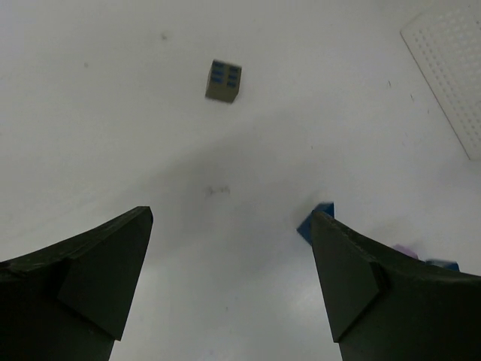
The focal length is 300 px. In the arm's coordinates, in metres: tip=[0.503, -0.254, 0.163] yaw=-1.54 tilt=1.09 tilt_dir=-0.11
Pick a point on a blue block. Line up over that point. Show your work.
Blue block: pixel (329, 207)
Where the gripper would land: (195, 227)
Offset right in the image: about 0.131 m
Offset up in the image: about 0.021 m
Image right, in the arm's axes = (cos(yaw), sin(yaw)) = (cos(-1.54), sin(-1.54)) = (0.031, -1.000)
Image up, in the arm's axes = (-sin(yaw), cos(yaw)) = (1.000, 0.031)
Move = offset right * image right + offset up * image up = 0.131 * (0.031, -1.000) + 0.021 * (1.000, 0.031) = (0.025, -0.130) m
Target = tip + move = (0.503, -0.254) + (0.025, -0.130) = (0.528, -0.384) m
Length of the move = sqrt(0.025^2 + (-0.130)^2) = 0.132 m
Lined up before moving (within 0.02 m)? 0.132 >= 0.02, so no
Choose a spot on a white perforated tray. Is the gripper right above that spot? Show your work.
White perforated tray: pixel (443, 37)
Where the gripper would land: (195, 227)
Offset right in the image: about 0.276 m
Offset up in the image: about 0.222 m
Image right, in the arm's axes = (cos(yaw), sin(yaw)) = (cos(-1.54), sin(-1.54)) = (0.031, -1.000)
Image up, in the arm's axes = (-sin(yaw), cos(yaw)) = (1.000, 0.031)
Move = offset right * image right + offset up * image up = 0.276 * (0.031, -1.000) + 0.222 * (1.000, 0.031) = (0.231, -0.269) m
Target = tip + move = (0.503, -0.254) + (0.231, -0.269) = (0.734, -0.523) m
Length of the move = sqrt(0.231^2 + (-0.269)^2) = 0.355 m
Lined up (within 0.02 m)? 0.355 >= 0.02, so no
